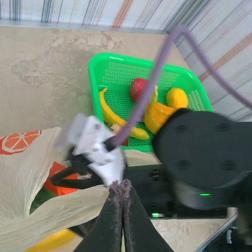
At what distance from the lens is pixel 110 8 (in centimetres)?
68.3

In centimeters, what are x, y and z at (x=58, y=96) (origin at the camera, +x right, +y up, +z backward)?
(-17.0, 7.3, -50.5)

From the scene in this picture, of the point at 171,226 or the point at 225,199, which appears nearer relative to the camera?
the point at 225,199

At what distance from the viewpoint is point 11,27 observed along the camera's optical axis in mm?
532

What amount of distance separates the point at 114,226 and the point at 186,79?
65.1 cm

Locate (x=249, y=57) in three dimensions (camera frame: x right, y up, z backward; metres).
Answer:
(0.432, 0.239, -0.721)

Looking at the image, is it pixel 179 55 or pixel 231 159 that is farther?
pixel 179 55

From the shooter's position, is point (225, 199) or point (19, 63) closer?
point (225, 199)

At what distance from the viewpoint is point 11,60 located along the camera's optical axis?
48.8 cm

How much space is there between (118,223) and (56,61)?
0.561 m

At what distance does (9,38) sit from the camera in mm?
513

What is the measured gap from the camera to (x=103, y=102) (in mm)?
519

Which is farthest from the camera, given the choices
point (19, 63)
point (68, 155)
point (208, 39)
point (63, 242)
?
point (208, 39)

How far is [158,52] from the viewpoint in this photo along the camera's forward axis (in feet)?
2.658

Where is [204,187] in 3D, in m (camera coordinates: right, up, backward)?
(0.047, -0.037, -0.123)

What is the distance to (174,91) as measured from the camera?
647 mm

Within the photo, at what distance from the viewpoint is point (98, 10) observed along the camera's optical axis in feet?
2.190

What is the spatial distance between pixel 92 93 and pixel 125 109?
15.8 cm

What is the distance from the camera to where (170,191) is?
0.192 meters

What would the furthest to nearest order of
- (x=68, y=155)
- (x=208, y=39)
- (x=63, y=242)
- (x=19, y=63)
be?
(x=208, y=39) > (x=19, y=63) > (x=63, y=242) > (x=68, y=155)

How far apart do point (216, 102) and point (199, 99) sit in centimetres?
25.4

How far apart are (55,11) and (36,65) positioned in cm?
20.7

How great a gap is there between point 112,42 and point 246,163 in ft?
2.171
